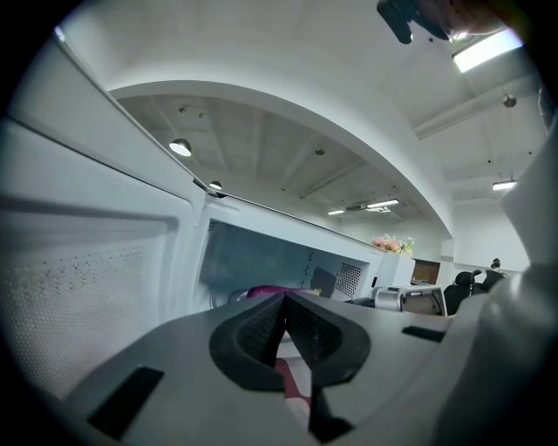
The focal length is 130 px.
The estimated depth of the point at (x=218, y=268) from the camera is 36.8 cm.
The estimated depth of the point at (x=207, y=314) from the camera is 6.2 cm.
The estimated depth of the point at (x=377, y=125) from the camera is 121.0 cm.
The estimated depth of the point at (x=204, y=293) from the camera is 24.0 cm.
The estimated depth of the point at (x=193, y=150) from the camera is 360.0 cm.
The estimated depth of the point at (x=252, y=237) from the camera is 41.3 cm.
